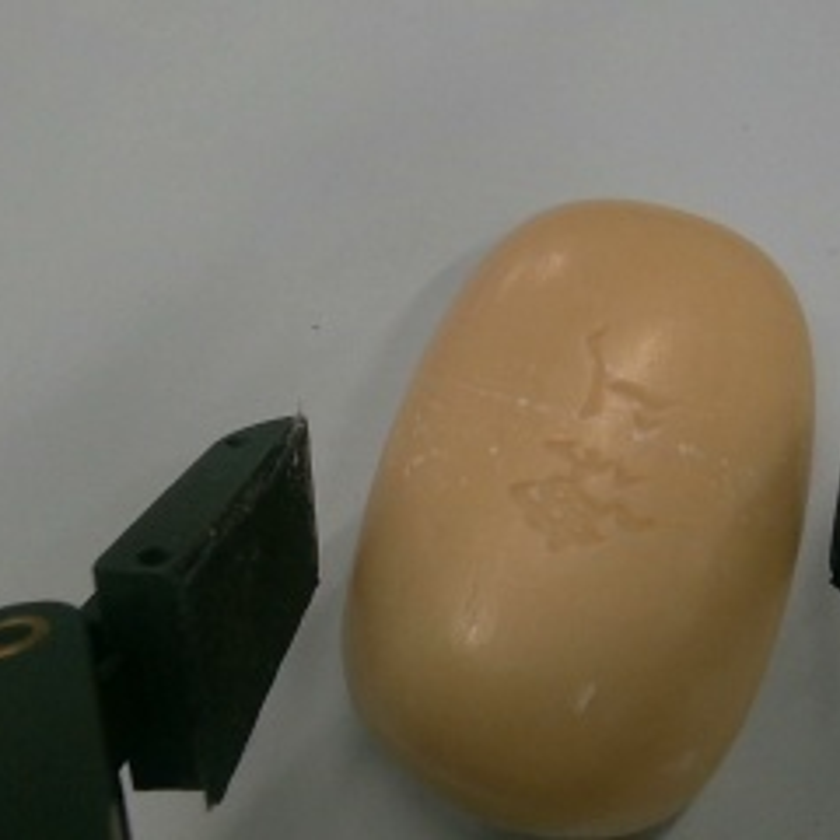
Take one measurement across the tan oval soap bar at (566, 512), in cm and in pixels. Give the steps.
Real span ≈ 5.7 cm
Opposite edges: (383, 463), (789, 573)
Span in pixels = √((789 − 383)² + (573 − 463)²) = 421 px
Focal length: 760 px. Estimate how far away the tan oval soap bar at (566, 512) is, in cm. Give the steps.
Distance from the camera = focal length × real span / span in pixels = 760 × 5.7 / 421 = 10.3 cm
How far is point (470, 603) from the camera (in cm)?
9.6
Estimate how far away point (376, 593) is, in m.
0.101
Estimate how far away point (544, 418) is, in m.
0.103
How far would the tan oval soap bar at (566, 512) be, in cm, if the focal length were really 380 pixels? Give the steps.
Distance from the camera = focal length × real span / span in pixels = 380 × 5.7 / 421 = 5.1 cm
